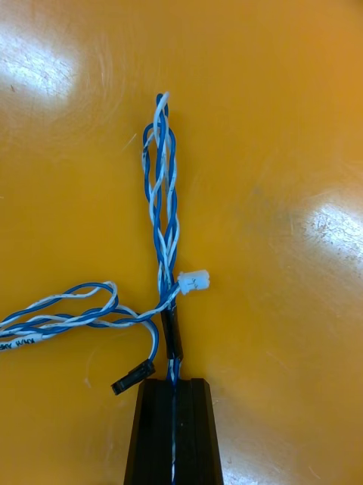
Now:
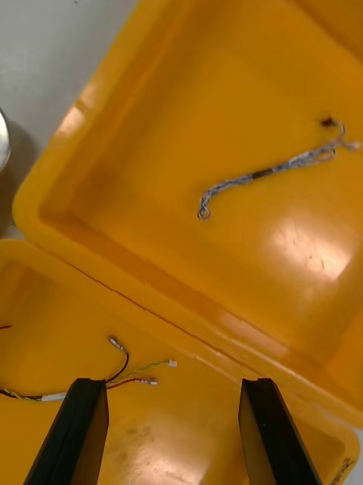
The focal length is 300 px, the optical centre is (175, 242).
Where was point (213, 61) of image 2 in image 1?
out of view
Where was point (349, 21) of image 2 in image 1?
out of view
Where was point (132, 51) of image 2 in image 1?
out of view
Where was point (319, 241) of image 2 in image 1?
out of view
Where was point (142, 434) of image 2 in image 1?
out of view
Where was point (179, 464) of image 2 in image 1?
out of view
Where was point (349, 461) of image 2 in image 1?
out of view
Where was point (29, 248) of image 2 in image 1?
out of view
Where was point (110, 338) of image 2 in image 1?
out of view
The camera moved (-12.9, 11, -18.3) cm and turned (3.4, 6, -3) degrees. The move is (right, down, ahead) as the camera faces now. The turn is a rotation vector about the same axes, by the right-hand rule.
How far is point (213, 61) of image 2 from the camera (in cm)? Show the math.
Match in image 1: out of view, so can't triangulate
Depth ≈ 26.2 cm
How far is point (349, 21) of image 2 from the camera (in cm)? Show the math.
Match in image 1: out of view, so can't triangulate
Depth ≈ 25.8 cm
